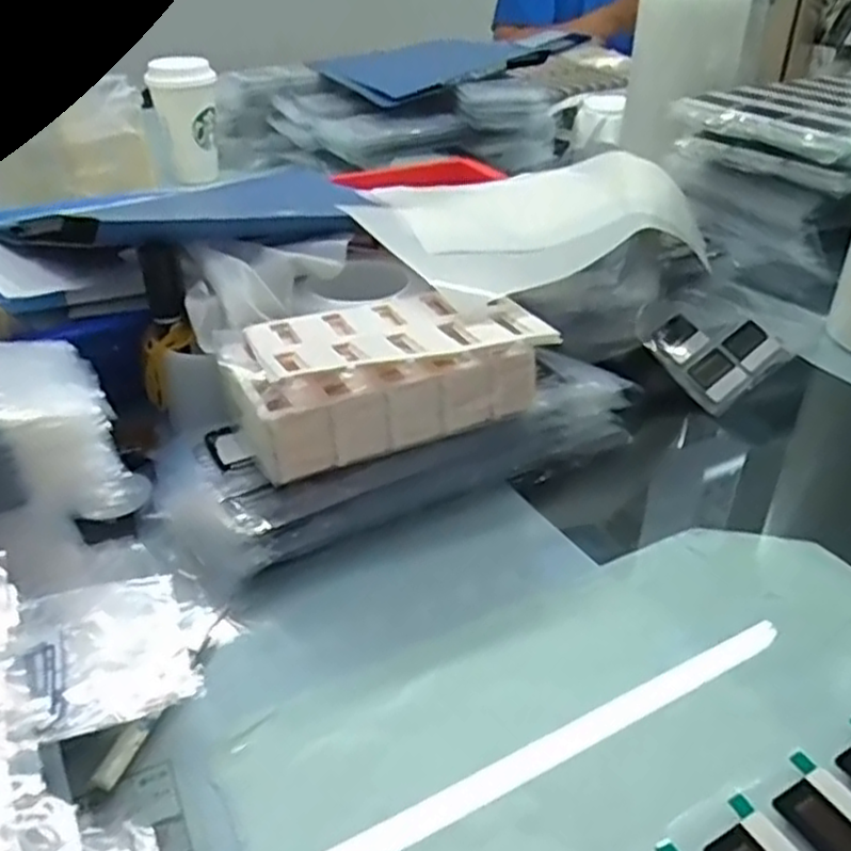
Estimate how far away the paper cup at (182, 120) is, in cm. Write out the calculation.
Endpoints: (181, 55), (185, 185)
True size: about 17.6 cm
Size in the image = sqrt((185 - 181)^2 + (185 - 55)^2) = 130 px
Focal length: about 770 px
Distance from the camera = focal length * true size / size in the image = 770 * 17.6 / 130 = 104.2 cm
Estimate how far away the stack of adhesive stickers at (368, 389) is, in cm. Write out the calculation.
Endpoints: (236, 417), (551, 327)
True size: about 21.5 cm
Size in the image = sqrt((551 - 236)^2 + (417 - 327)^2) = 328 px
Distance from the camera = focal length * true size / size in the image = 770 * 21.5 / 328 = 50.5 cm
